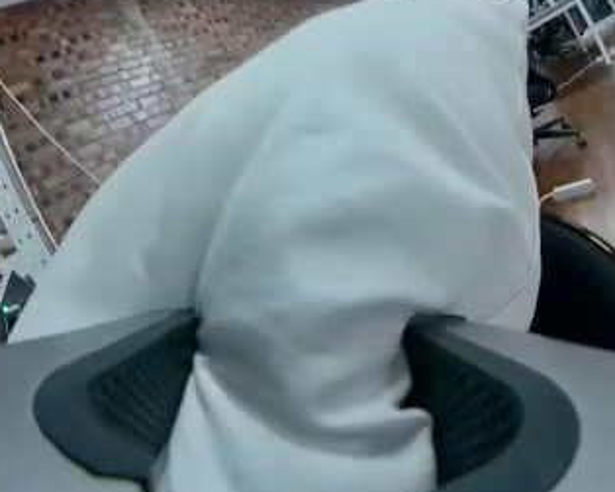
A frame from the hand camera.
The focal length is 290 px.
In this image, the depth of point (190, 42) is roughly 138 centimeters.
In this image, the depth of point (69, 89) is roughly 98 centimeters.
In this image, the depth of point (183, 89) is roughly 133 centimeters.
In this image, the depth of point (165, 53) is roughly 128 centimeters.
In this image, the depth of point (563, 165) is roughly 138 centimeters.
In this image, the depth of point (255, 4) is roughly 173 centimeters.
